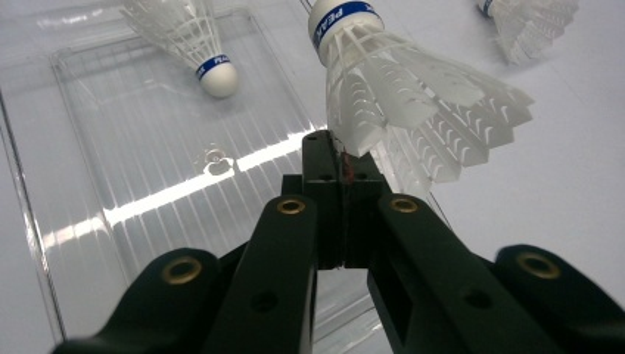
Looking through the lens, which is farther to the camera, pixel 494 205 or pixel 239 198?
pixel 494 205

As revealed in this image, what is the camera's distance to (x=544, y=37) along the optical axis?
298 millimetres

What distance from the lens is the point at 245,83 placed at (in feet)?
0.81

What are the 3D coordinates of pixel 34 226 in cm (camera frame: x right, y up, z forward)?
(-16.6, -2.9, 19.0)

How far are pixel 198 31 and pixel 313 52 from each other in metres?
0.10

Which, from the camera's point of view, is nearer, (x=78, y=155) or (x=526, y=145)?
(x=78, y=155)

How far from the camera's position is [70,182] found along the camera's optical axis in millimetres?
200

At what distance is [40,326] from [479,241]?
279 mm

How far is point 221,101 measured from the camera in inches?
9.37

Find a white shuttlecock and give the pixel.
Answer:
(411, 95)

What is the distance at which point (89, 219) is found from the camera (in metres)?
0.20

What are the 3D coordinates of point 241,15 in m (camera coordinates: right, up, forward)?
(-0.061, 0.137, 0.269)

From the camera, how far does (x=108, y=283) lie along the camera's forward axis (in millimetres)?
184

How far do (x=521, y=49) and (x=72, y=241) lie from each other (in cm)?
39.4

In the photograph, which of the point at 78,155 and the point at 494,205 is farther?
the point at 494,205

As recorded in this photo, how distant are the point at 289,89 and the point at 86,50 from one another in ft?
0.50

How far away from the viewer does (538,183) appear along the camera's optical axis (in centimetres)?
26.1

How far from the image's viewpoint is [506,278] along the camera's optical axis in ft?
0.20

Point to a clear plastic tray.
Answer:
(148, 183)
